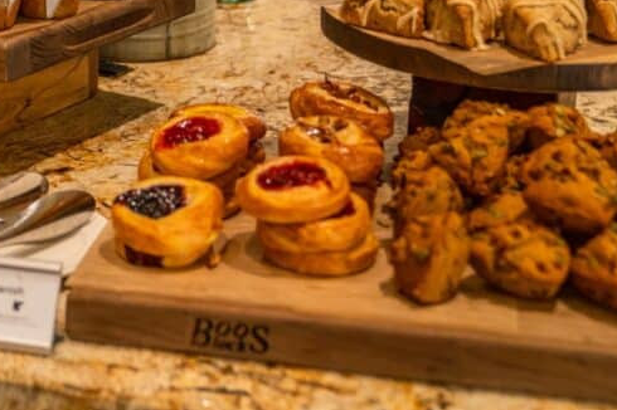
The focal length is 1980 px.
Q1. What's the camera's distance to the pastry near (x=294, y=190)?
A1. Around 142 centimeters

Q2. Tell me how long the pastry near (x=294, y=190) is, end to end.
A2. Around 8 centimeters

